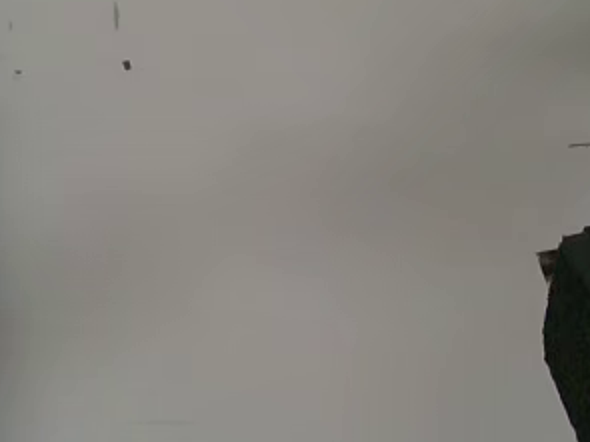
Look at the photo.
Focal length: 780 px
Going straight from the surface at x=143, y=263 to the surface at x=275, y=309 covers 6.7 cm.
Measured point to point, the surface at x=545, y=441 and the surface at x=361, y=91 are 20.1 cm apart.
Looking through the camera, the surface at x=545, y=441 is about 35.4 cm away.
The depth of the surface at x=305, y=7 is 44.9 cm.
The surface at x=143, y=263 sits 37.9 cm from the camera.
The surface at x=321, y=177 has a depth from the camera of 40.3 cm.
